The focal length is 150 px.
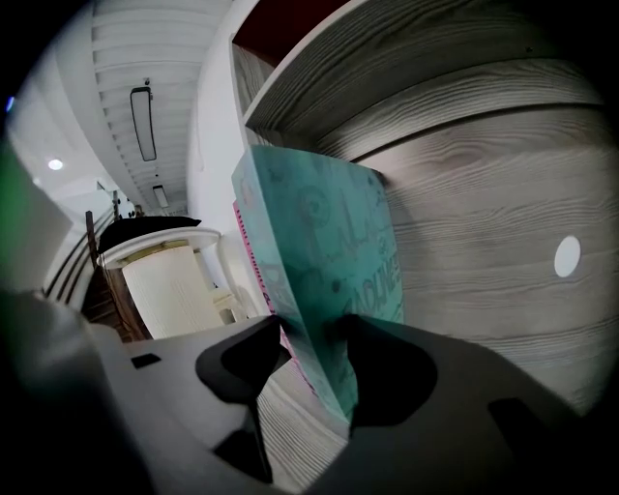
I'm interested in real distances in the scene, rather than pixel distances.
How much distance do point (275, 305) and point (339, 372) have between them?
7.3 cm

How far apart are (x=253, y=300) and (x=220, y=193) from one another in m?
0.627

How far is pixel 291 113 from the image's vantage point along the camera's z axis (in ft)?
0.412

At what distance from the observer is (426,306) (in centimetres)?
17.4

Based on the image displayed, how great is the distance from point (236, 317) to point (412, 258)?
3.852 ft

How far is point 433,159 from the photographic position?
0.399 feet

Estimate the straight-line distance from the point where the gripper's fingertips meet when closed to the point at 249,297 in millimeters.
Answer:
887

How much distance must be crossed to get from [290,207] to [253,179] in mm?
24

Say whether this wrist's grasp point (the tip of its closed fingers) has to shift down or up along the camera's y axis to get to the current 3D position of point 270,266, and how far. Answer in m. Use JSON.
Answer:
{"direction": "up", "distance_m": 0.042}

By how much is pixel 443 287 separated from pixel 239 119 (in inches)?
12.71

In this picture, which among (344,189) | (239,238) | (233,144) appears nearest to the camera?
(344,189)

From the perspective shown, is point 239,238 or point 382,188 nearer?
point 382,188

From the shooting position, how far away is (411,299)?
188 mm

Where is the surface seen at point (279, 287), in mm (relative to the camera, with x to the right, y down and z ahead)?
(-19, 23, 80)

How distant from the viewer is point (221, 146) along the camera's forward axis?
0.529 m

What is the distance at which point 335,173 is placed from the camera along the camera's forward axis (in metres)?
0.101

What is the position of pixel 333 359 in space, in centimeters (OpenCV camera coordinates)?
(1.4, 7.8, 8.6)

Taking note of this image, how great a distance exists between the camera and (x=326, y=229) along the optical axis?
91 millimetres

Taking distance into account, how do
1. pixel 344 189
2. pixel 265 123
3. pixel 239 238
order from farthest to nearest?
pixel 239 238, pixel 265 123, pixel 344 189

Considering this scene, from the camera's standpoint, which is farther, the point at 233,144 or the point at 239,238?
the point at 239,238

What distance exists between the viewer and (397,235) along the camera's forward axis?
18.0 cm

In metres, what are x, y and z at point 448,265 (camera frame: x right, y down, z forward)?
(0.167, 0.024, 0.143)

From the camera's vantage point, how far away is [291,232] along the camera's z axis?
7.4 cm

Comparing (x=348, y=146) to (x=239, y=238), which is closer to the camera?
(x=348, y=146)

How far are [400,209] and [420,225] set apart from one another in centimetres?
3.2

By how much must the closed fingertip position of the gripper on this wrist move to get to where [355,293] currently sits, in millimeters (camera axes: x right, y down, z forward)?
(38, -18, -3)

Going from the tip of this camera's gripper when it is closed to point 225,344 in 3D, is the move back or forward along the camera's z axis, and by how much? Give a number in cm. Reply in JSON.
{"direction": "back", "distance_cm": 5.7}
